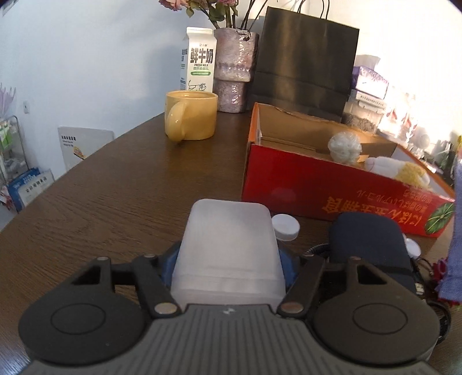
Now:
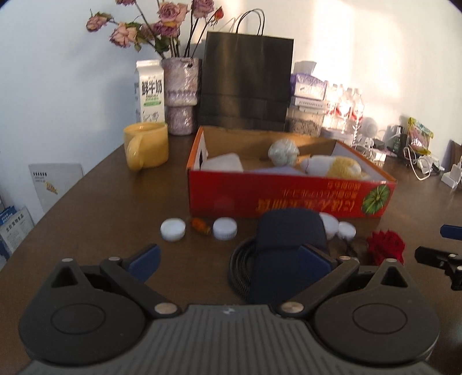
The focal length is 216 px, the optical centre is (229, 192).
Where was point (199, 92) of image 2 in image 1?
[254, 69]
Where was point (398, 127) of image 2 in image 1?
[448, 143]
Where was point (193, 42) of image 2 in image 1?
[250, 16]
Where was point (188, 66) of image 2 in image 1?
[244, 40]
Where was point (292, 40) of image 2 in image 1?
[357, 30]
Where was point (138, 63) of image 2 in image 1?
[188, 28]
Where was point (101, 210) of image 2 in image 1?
[126, 182]
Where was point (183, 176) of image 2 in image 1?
[230, 155]
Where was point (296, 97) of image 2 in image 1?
[357, 91]
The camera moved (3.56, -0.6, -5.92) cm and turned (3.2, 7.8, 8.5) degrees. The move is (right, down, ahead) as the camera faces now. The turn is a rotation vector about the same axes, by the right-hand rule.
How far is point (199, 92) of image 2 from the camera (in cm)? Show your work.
Same point in image 1: (254, 69)
Lens distortion: too large to triangulate
Estimated depth ≈ 59.0 cm
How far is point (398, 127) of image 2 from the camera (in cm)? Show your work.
Same point in image 1: (448, 143)
Lens distortion: too large to triangulate
Estimated depth ≈ 67.6 cm
